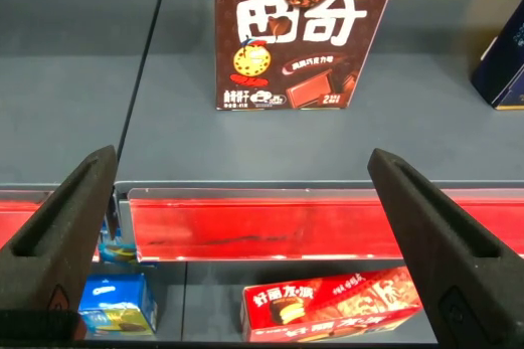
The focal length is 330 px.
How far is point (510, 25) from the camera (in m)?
0.205
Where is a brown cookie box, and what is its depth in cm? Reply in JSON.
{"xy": [301, 45], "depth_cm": 18.5}
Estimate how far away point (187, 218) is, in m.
0.185
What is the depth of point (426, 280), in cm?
8.7
